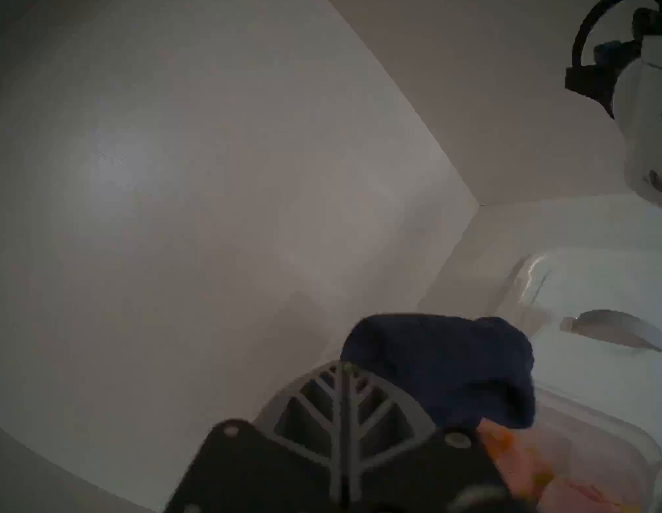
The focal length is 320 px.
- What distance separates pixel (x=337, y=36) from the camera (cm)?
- About 62.5 centimetres.
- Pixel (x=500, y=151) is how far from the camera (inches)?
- About 25.6 inches.
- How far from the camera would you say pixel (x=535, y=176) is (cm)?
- About 64.0 centimetres.
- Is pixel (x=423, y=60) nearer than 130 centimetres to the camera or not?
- Yep.
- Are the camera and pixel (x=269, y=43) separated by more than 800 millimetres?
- Nope.
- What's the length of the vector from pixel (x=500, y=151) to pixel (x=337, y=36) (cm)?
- About 41.5 centimetres.
